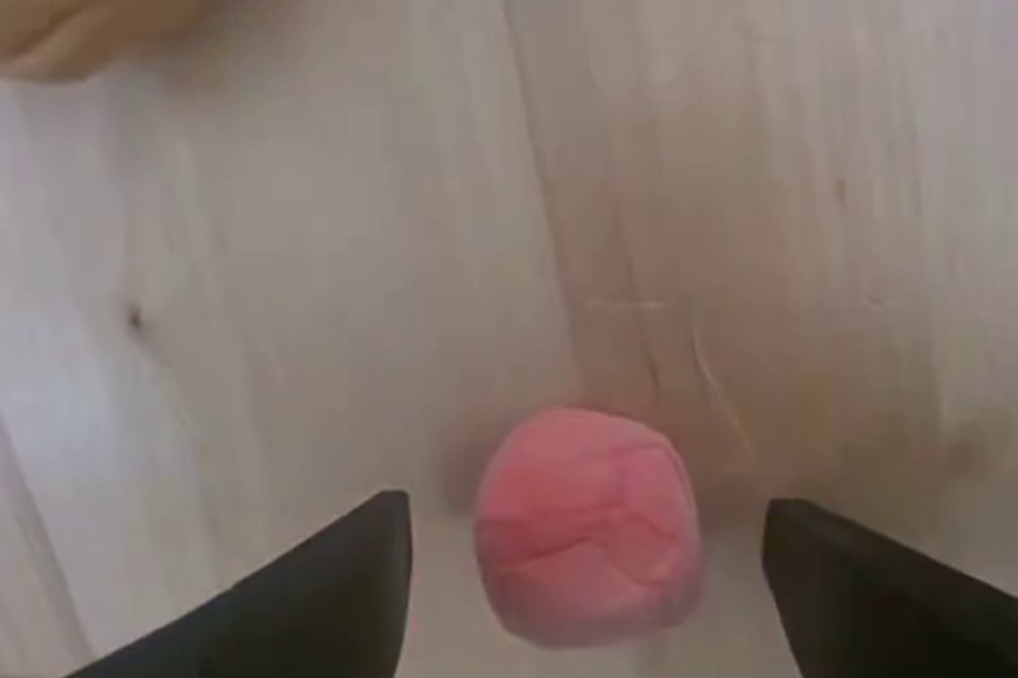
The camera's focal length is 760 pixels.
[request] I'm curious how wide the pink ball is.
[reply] around 2.6 centimeters
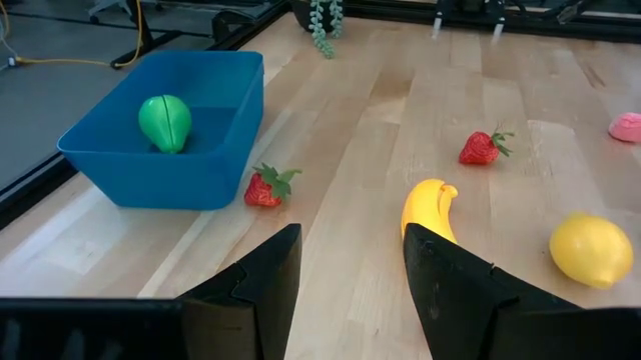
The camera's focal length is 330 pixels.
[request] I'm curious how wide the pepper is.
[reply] around 5.1 centimeters
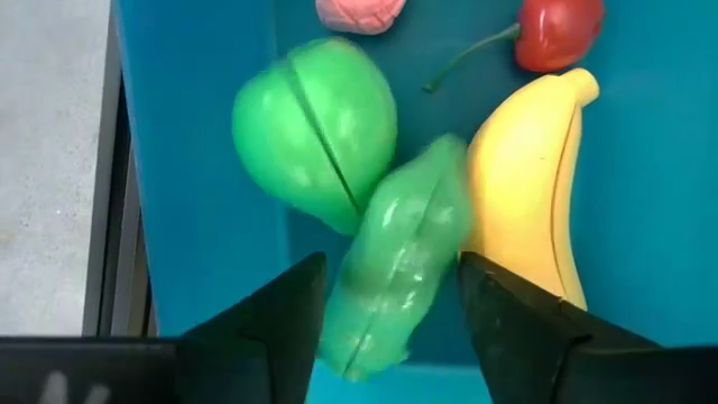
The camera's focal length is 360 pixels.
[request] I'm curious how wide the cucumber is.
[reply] around 2.8 centimeters
